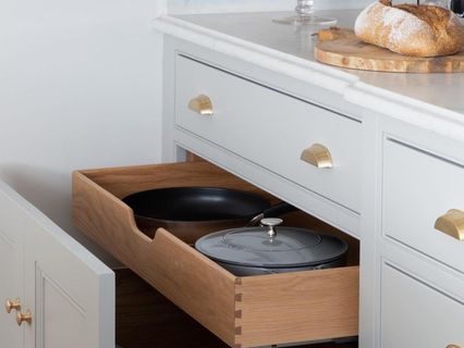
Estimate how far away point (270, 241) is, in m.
3.340
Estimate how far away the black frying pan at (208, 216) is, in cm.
382.8
